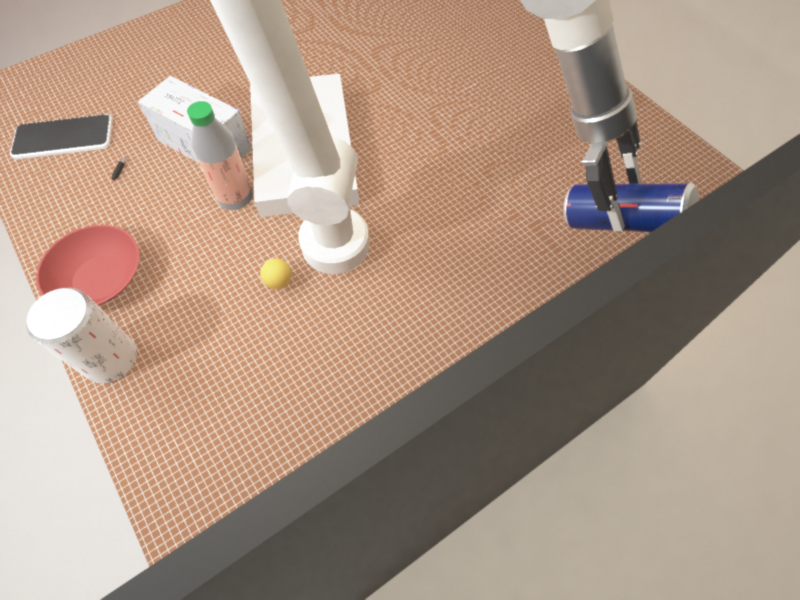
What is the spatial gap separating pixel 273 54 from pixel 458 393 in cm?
34.7

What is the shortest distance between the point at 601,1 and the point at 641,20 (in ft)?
6.23

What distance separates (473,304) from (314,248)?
0.22 metres

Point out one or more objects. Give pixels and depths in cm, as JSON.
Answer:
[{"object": "can", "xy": [633, 203], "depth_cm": 59.8}]

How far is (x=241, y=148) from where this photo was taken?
0.83 meters

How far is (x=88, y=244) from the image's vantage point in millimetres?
748

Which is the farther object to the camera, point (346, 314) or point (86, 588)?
point (86, 588)

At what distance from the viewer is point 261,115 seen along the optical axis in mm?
836

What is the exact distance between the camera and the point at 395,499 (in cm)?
38.9

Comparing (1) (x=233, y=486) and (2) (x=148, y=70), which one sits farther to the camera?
(2) (x=148, y=70)

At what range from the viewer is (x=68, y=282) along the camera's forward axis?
0.73 m

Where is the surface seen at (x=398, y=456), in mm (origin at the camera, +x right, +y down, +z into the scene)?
(-1, 81, 288)

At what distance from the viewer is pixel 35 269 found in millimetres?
748

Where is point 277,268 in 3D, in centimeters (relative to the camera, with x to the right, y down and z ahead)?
(-15.4, -4.0, 70.0)

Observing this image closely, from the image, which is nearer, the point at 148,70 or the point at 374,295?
the point at 374,295

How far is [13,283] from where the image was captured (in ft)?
4.93

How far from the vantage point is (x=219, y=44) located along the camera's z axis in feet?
3.19

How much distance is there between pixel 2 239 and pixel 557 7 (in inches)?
66.35
